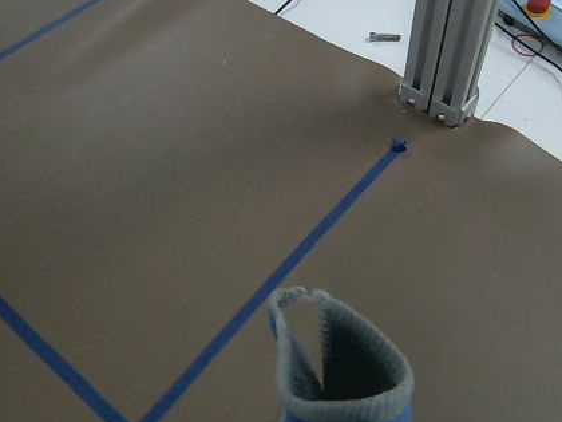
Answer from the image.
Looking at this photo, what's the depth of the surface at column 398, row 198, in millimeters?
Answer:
approx. 531mm
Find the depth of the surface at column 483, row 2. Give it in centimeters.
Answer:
approx. 45.8cm
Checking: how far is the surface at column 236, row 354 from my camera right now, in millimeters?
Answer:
approx. 460mm
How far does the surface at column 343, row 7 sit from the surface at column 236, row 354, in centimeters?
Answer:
approx. 56.7cm
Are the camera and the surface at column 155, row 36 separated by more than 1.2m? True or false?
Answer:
false
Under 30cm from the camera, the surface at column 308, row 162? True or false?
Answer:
false
